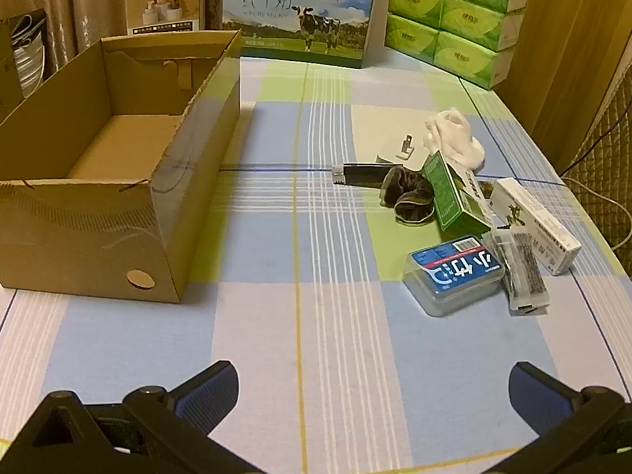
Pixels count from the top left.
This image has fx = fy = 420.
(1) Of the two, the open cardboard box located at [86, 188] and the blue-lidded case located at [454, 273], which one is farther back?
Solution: The blue-lidded case is the more distant one.
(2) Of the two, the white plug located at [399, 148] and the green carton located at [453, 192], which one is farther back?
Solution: The white plug is the more distant one.
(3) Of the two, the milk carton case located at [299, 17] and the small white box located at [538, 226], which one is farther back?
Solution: The milk carton case is the more distant one.
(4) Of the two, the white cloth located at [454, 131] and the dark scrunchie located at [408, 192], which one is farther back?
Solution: The white cloth is the more distant one.
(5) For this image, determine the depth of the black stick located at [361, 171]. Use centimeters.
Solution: 47.0 cm or so.
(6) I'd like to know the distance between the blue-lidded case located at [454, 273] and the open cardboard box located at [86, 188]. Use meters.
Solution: About 0.302 m.
